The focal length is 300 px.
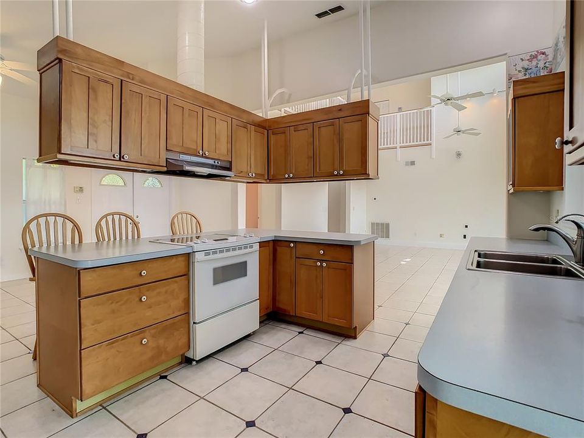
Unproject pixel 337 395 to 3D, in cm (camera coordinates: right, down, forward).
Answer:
(30, 115, 195)

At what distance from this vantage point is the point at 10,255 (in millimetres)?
5125

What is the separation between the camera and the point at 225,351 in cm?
257

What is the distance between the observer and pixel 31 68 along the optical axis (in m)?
3.11

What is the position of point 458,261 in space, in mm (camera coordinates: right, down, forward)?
(3539, 912, 6336)

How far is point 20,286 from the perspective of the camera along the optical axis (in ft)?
15.3

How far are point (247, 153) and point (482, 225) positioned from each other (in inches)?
288

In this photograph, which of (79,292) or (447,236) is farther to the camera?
(447,236)

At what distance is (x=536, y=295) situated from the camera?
1.09 meters

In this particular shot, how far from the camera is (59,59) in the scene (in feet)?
6.44

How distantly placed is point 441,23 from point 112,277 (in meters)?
4.02

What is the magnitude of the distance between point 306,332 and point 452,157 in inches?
294

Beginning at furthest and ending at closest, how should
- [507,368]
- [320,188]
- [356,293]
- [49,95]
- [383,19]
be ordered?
[320,188] > [383,19] > [356,293] > [49,95] > [507,368]

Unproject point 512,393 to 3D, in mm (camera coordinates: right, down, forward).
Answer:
(377, 298, 510)

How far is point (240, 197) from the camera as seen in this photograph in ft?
17.8

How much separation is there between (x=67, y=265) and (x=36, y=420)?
3.02 ft

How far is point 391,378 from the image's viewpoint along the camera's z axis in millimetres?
2131

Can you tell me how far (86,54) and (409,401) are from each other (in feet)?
10.4

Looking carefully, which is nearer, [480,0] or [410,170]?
[480,0]

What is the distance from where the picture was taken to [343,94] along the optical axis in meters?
4.14

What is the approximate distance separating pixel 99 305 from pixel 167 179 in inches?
216

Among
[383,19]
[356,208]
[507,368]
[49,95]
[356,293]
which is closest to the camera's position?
[507,368]

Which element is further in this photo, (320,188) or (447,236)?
(447,236)
